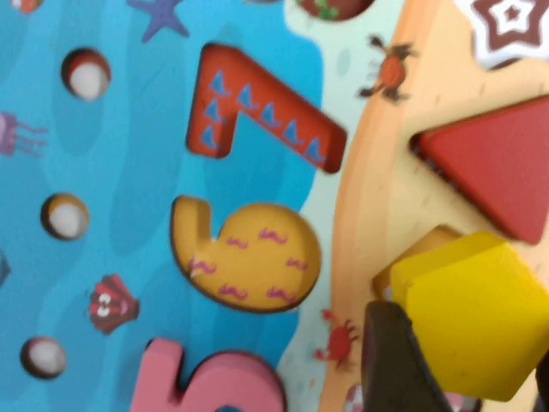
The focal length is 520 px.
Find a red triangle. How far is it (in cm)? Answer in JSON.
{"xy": [494, 152], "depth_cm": 12.7}
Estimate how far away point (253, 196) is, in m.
0.138
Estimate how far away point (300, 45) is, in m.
0.133
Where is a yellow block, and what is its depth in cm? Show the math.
Pixel: (475, 304)
Endpoints: (443, 245), (519, 387)
Size in the image = sqrt((519 - 443)^2 + (387 - 245)^2) = 161 px
Real size: about 3.6 cm
Depth = focal length * real size / size in the image = 520 * 3.6 / 161 = 11.6 cm
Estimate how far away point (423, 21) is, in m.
0.132
